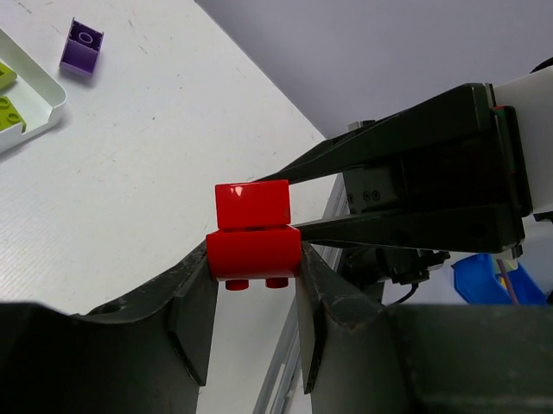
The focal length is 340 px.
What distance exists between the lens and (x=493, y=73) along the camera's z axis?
55.8cm

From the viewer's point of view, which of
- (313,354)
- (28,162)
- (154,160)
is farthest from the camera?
(154,160)

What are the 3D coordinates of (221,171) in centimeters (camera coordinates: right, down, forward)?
(-6.7, -5.4, 46.9)

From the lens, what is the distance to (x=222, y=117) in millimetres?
511

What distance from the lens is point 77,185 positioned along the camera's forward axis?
1.109 ft

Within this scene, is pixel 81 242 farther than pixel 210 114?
No

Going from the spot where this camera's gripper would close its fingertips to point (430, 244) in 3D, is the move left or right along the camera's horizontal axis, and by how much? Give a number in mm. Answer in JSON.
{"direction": "right", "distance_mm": 81}

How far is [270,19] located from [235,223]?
591mm

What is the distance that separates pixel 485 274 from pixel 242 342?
612mm

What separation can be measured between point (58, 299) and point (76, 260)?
0.04 meters

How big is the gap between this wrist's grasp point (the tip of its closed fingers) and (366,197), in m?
0.09

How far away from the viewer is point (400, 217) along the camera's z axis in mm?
165

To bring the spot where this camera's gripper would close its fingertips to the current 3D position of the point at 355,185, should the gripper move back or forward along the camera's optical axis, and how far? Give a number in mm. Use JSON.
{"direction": "forward", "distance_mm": 68}

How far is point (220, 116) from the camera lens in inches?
20.08

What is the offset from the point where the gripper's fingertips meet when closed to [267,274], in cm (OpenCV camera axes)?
(0.4, 1.0, -1.1)

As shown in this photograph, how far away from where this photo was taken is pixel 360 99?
26.10 inches

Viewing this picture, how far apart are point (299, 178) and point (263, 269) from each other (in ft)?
0.20

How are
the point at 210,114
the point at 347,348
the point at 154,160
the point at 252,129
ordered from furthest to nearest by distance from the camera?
1. the point at 252,129
2. the point at 210,114
3. the point at 154,160
4. the point at 347,348

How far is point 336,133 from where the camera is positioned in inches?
28.57

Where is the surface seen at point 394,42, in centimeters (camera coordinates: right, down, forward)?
(21.4, -28.9, 57.9)

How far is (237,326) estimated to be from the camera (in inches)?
15.45

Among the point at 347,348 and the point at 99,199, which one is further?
the point at 99,199

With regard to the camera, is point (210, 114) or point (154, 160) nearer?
point (154, 160)

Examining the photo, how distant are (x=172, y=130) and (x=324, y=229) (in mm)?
328

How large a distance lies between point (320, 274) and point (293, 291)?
1.243 feet

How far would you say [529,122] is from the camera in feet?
0.47

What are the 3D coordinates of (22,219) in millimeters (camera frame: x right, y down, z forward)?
(-219, 8, 297)
